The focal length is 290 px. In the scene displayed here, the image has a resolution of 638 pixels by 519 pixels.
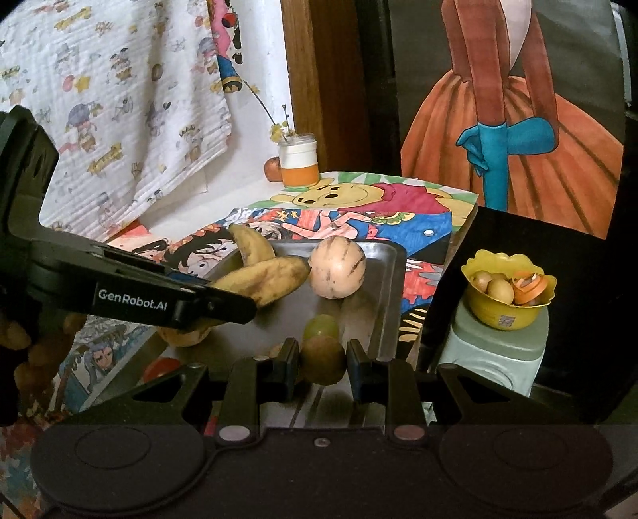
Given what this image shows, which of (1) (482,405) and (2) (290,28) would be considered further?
(2) (290,28)

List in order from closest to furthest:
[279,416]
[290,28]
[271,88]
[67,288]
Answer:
1. [67,288]
2. [279,416]
3. [290,28]
4. [271,88]

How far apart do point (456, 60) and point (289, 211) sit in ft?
1.856

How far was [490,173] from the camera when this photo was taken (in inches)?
24.53

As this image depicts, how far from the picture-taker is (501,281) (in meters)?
0.532

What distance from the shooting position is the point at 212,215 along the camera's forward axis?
1.736 feet

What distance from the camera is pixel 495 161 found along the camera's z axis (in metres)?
0.603

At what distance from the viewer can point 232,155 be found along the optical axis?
24.55 inches

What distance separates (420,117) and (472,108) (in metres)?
0.145

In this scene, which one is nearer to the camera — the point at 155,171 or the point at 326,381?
the point at 326,381

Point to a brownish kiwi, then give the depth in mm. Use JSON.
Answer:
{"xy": [323, 359], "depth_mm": 138}

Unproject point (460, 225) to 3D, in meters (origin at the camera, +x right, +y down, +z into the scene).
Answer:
(0.182, -0.065, 0.359)

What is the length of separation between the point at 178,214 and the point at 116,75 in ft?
1.034

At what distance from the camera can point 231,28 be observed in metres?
0.484

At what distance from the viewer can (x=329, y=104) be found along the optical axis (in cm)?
61.9

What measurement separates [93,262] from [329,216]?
333mm

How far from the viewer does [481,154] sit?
0.617 metres

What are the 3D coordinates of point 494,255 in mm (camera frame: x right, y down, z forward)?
(405, -46, 618)
